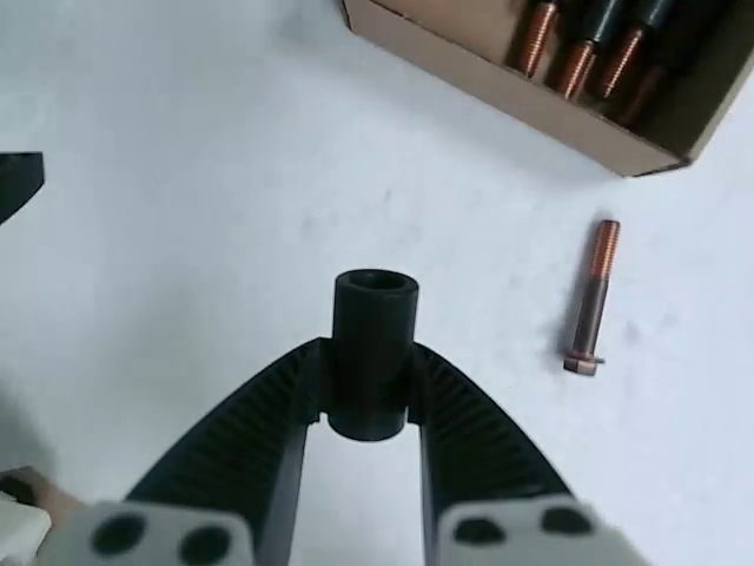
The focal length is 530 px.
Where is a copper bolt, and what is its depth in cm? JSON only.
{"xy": [589, 296], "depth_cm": 24.8}
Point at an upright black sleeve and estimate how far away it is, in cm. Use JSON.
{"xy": [374, 331], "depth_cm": 12.4}
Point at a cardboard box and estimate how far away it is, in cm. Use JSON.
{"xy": [507, 89], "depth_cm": 21.6}
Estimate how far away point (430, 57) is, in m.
0.223
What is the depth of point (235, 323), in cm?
26.4
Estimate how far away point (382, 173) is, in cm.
25.2
